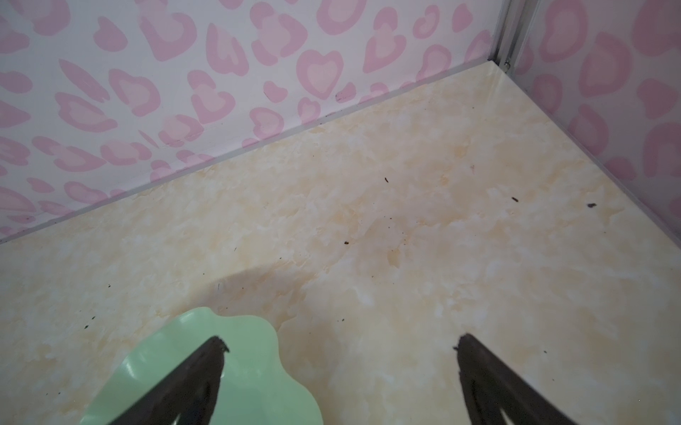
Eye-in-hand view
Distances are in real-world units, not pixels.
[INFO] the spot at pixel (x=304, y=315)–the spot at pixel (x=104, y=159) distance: 44.4 cm
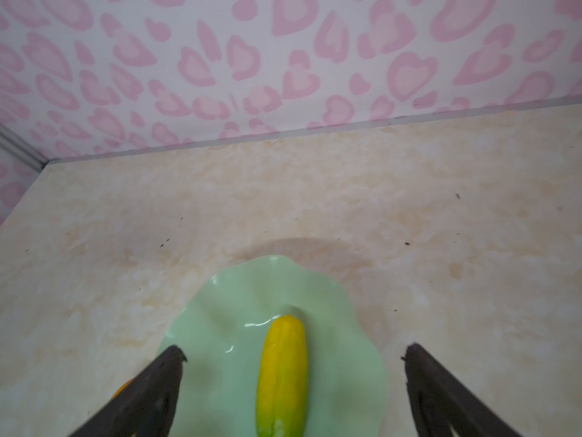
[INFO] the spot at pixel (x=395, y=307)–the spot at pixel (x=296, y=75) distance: 36.3 cm
